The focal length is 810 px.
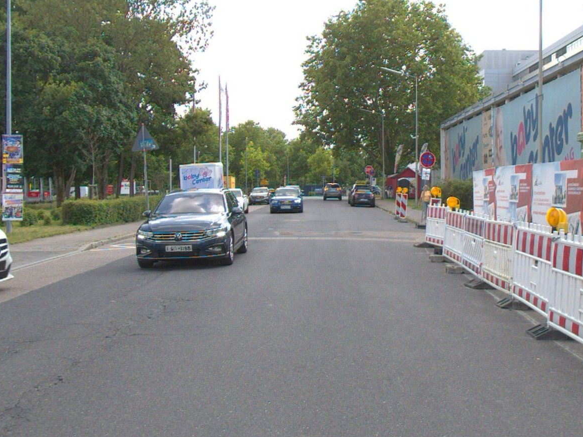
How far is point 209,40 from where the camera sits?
62.6 m

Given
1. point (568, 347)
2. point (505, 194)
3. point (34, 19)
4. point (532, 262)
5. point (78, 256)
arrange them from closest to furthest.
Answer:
1. point (568, 347)
2. point (532, 262)
3. point (505, 194)
4. point (78, 256)
5. point (34, 19)

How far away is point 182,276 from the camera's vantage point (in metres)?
14.4

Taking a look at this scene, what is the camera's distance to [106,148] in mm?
55767

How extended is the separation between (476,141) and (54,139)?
30.1 m

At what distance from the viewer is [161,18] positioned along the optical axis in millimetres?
58238

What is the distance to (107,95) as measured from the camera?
5654 centimetres

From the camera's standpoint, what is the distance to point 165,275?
14692mm

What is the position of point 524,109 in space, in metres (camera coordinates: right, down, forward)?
(13.34, -5.93, 45.24)

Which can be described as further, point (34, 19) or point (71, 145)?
point (34, 19)

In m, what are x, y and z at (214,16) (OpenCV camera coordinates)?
(-5.83, -14.61, 61.45)

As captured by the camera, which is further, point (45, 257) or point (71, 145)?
point (71, 145)

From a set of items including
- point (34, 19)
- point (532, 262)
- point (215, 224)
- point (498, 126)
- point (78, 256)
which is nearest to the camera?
point (532, 262)

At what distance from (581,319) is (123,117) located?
48656 millimetres

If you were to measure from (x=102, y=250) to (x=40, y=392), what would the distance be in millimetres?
16244

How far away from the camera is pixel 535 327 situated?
9.22m

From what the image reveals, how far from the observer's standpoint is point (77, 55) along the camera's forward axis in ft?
177

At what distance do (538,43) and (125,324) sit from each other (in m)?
16.7

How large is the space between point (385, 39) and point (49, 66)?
36.4 meters

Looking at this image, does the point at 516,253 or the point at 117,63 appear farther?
the point at 117,63

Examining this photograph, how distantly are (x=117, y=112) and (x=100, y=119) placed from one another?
103 inches

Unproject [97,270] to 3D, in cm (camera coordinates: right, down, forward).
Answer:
(-384, 98, 1652)

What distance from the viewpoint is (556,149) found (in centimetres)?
3903
